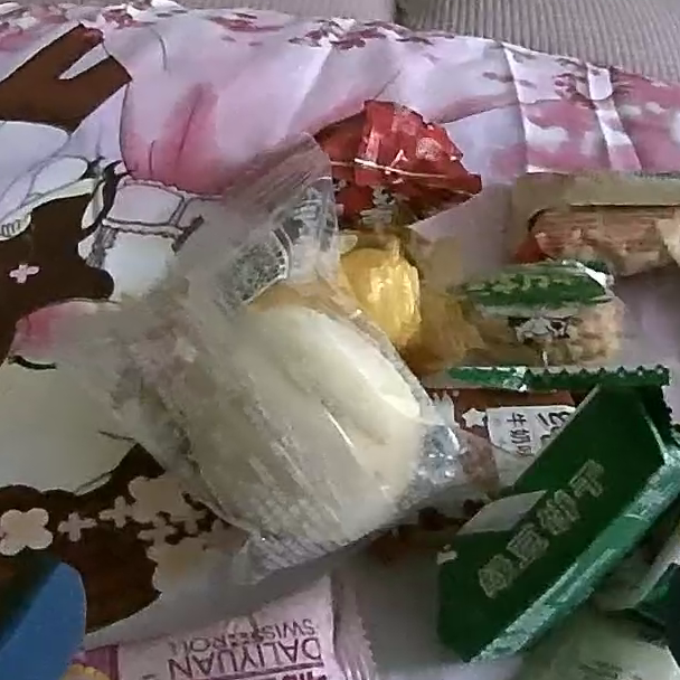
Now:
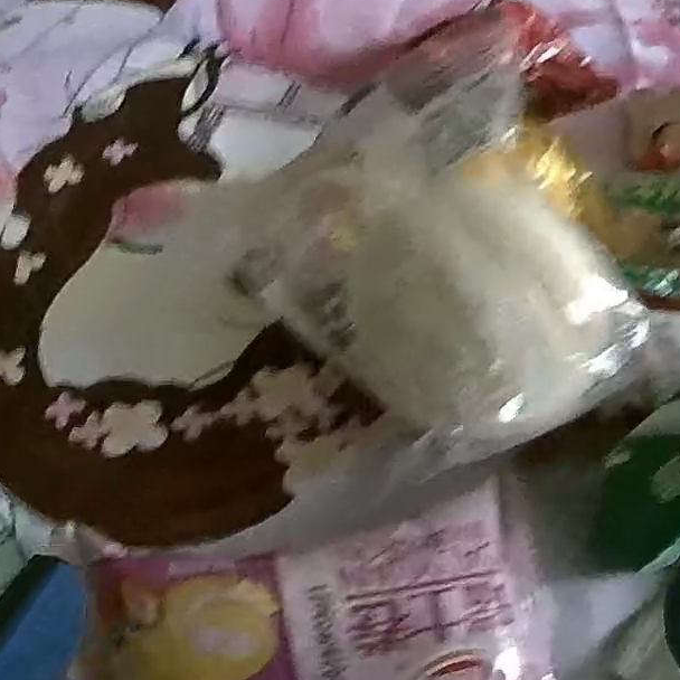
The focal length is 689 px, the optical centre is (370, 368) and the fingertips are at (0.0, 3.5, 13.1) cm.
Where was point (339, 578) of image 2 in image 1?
[169, 668]
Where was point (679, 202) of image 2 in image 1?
[538, 294]
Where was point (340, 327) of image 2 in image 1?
[179, 444]
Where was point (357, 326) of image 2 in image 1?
[191, 444]
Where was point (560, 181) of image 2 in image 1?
[399, 290]
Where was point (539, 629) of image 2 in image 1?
out of view
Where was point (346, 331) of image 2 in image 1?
[184, 448]
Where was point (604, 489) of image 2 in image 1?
[440, 583]
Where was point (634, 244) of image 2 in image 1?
[483, 342]
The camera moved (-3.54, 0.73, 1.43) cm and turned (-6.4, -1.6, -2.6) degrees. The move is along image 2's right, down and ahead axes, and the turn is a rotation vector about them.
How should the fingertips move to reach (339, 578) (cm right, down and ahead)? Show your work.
In image 1: (169, 668)
Lens distortion: too large to triangulate
Depth by eye: about 12.6 cm
Right of the camera: about -0.6 cm
Down from the camera: about 4.0 cm
From the fingertips = (right, down, depth) - fingertips = (-0.6, 4.0, 12.6) - (0.0, 3.5, 13.1) = (-0.6, 0.5, -0.5) cm
Would the fingertips close on that exact spot? yes
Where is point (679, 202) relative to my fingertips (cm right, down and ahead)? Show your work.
In image 1: (538, 294)
Lens distortion: too large to triangulate
Depth by eye: about 19.1 cm
Right of the camera: about 9.4 cm
Down from the camera: about -5.1 cm
From the fingertips = (right, down, depth) - fingertips = (9.4, -5.1, 19.1) - (0.0, 3.5, 13.1) = (9.4, -8.6, 6.0) cm
Would the fingertips close on that exact spot? no
